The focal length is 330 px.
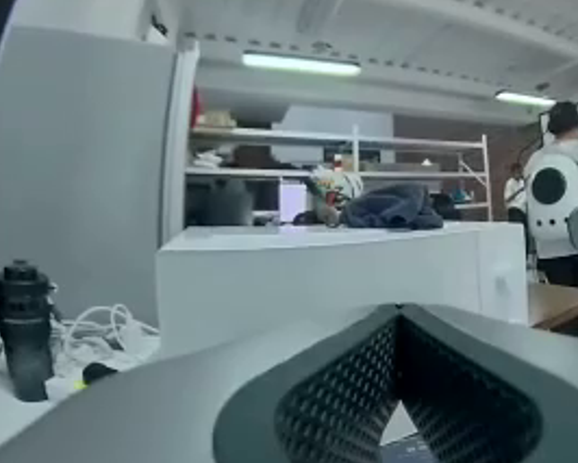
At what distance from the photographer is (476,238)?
0.369 metres

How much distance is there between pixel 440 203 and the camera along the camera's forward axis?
285.8cm

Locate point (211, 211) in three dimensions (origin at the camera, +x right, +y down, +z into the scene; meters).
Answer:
(-0.747, -0.175, 3.326)

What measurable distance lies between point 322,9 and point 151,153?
264.5cm

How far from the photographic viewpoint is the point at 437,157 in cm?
413.4

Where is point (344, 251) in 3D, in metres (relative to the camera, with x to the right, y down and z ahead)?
(0.054, 0.020, 0.331)

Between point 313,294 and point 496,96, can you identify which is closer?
point 313,294

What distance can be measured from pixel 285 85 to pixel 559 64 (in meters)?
3.804

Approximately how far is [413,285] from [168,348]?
0.248m

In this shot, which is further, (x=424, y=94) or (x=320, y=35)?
(x=424, y=94)

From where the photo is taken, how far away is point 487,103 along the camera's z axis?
12.875 feet

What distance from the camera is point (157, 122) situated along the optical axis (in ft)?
2.873

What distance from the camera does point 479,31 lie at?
264.3 cm

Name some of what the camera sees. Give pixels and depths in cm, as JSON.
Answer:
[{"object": "microwave", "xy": [331, 277], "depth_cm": 33.0}, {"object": "cloth", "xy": [392, 214], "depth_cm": 42.6}]

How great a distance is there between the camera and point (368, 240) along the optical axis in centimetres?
34.6

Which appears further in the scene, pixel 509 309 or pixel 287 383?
pixel 509 309

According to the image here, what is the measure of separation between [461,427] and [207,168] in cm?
361.9

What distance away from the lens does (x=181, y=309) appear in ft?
1.002
